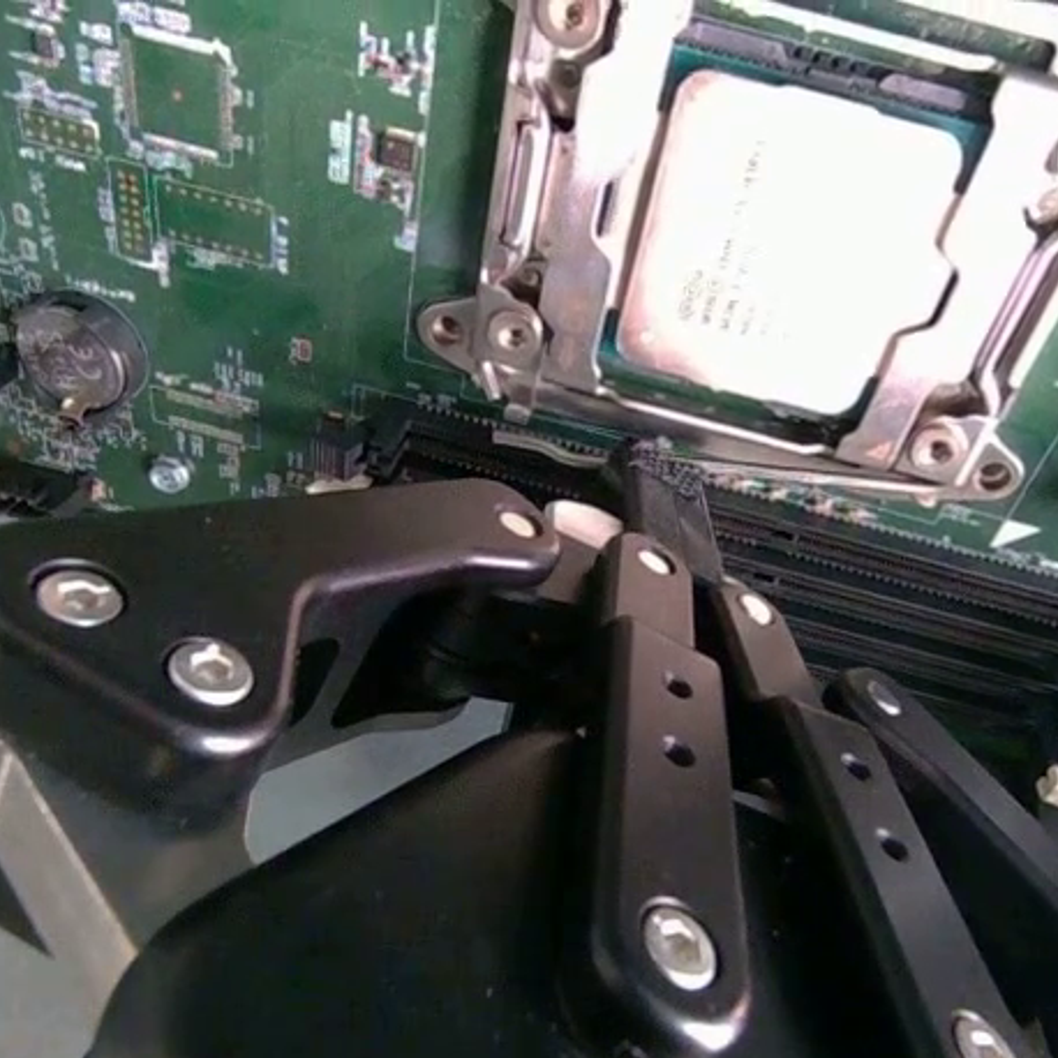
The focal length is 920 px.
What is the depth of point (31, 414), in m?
0.180
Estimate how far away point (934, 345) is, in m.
0.133
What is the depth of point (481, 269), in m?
0.140
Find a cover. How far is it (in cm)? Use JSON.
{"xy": [537, 209], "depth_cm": 13.2}
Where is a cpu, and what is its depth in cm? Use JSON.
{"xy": [805, 243], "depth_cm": 12.6}
